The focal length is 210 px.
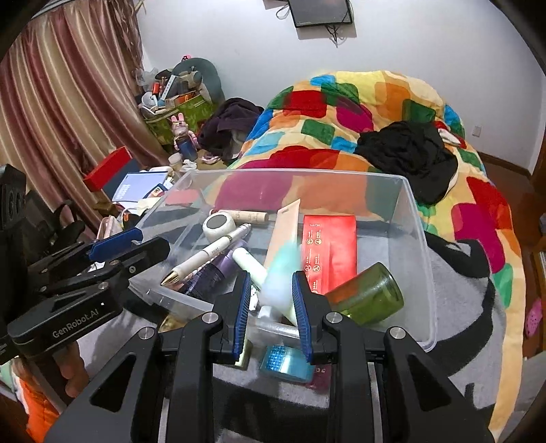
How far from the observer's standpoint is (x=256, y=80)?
141.0 cm

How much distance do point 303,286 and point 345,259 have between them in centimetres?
9.7

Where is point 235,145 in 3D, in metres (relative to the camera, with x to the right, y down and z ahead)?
(-0.146, -0.363, 0.895)

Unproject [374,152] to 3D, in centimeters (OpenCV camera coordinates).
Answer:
(27.1, -18.8, 46.8)

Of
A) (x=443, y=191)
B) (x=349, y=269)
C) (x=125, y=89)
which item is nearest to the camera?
(x=349, y=269)

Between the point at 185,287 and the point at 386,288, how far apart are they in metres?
0.154

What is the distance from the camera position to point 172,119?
100.7cm

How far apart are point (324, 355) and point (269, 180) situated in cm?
19.0

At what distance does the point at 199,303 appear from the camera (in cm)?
11.7

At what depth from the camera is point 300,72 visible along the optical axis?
126.6 centimetres

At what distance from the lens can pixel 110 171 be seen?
2.725 feet

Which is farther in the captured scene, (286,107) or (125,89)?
(125,89)

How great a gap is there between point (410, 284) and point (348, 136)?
1.961 feet

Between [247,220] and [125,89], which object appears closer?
[247,220]

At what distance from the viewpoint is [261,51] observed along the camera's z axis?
1.199 m

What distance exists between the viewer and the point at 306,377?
0.110m

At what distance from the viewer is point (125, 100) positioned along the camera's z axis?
1263mm
